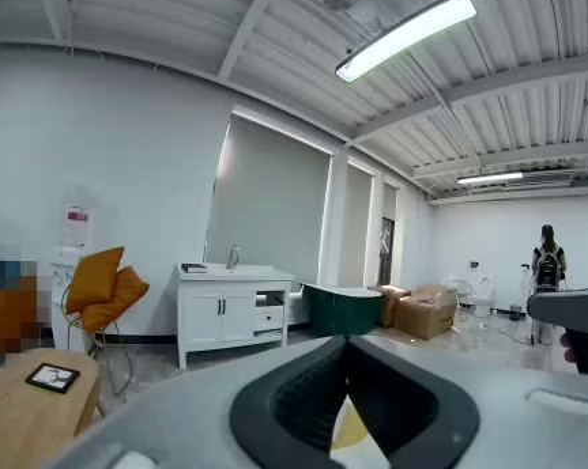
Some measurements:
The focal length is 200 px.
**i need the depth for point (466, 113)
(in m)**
Approximately 1.69 meters

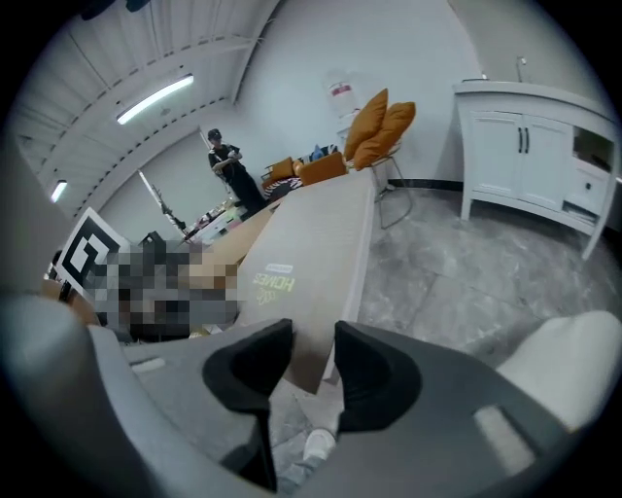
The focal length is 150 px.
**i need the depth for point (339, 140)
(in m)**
Approximately 1.28 meters

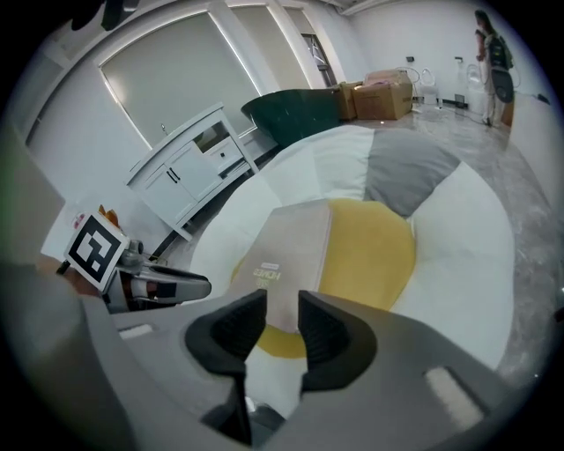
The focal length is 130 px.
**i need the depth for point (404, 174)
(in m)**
Approximately 0.23 meters

